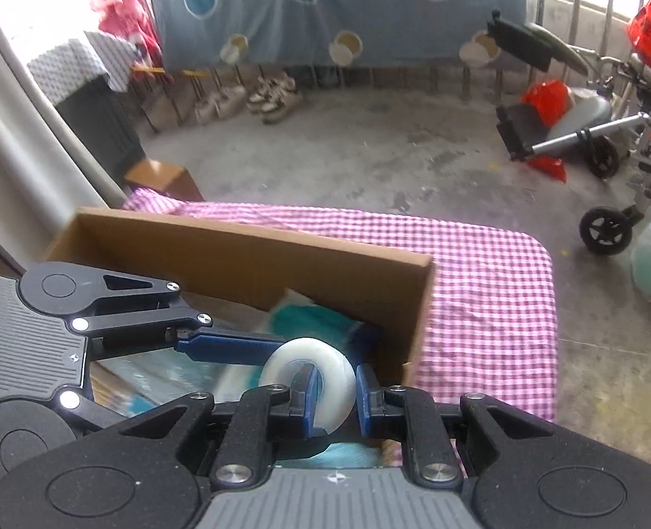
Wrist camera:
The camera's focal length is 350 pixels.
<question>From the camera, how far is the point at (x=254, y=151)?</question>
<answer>1.300 m.</answer>
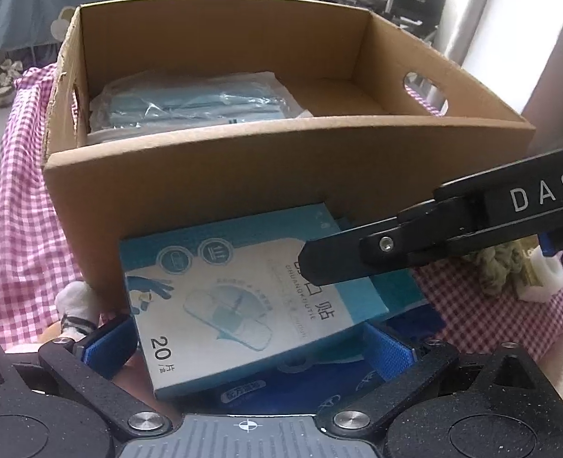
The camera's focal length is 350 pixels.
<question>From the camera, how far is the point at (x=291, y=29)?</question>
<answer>0.358 m.</answer>
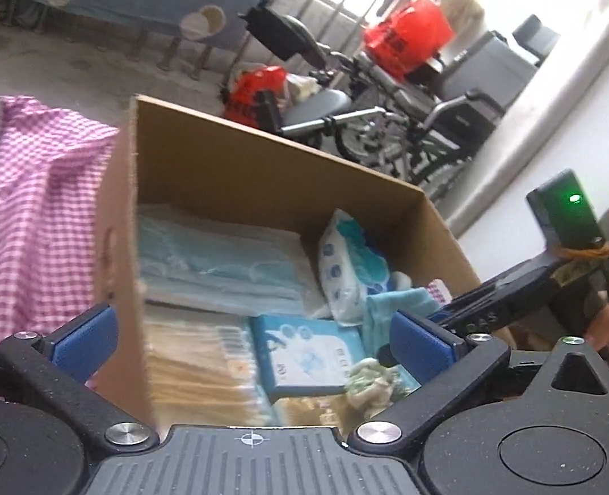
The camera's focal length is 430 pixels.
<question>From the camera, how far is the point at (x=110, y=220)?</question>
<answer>0.263 m.</answer>
